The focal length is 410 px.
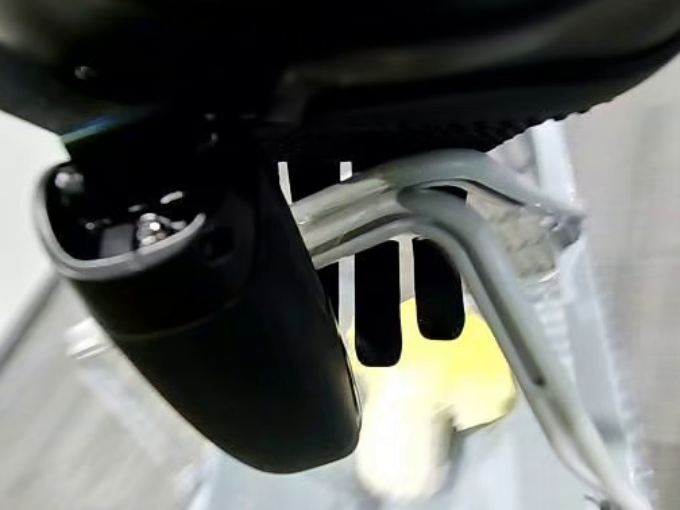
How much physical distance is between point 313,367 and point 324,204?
0.118ft

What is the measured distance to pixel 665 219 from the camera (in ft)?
2.219

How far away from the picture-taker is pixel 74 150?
5.6 centimetres

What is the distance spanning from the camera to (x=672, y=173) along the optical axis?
0.720 metres

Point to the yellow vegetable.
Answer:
[452,381]

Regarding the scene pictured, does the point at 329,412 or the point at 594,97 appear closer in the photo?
the point at 594,97

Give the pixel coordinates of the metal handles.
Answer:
(479, 232)

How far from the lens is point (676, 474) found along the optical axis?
1.574 ft

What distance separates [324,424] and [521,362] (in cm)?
4.6

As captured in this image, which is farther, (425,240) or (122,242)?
(425,240)

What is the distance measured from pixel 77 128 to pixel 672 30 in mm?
78

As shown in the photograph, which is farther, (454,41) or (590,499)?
(590,499)

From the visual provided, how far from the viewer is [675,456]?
49.0cm

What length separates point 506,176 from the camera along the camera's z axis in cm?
9.2

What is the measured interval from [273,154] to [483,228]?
4.5cm

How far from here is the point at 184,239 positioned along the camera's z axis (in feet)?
0.172

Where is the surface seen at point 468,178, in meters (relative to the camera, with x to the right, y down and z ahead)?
(0.026, -0.015, 0.083)

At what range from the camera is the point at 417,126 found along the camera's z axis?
0.206ft

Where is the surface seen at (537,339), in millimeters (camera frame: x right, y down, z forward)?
(43, 18, 88)
